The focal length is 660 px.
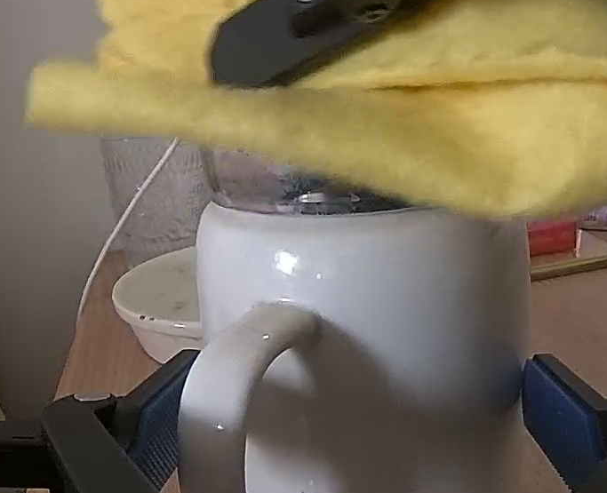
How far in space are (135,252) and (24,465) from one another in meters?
0.349

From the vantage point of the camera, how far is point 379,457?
0.401 ft

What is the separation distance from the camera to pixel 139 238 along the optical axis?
42.8cm

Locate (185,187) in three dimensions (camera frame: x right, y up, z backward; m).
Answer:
(-0.076, 0.037, -0.420)

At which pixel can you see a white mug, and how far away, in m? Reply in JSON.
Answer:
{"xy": [376, 322], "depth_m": 0.117}

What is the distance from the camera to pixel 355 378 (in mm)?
119

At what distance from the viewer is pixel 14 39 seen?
18.00 inches

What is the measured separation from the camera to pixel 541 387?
4.90 inches

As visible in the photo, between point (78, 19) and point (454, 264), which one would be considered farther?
point (78, 19)

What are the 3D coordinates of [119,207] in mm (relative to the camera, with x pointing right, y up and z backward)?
(-121, 25, -427)

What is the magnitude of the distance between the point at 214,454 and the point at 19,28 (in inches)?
17.81

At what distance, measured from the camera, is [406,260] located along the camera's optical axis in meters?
0.116

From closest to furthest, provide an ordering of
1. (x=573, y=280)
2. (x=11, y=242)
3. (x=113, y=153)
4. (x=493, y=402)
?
1. (x=493, y=402)
2. (x=573, y=280)
3. (x=113, y=153)
4. (x=11, y=242)

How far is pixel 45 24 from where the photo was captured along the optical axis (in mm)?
460

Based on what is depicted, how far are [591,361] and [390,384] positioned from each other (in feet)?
0.616

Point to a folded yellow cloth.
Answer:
(465, 116)

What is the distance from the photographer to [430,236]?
116 mm

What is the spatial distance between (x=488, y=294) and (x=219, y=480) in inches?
2.34

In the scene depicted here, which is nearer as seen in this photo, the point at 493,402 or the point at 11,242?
the point at 493,402

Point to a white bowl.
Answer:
(154, 304)
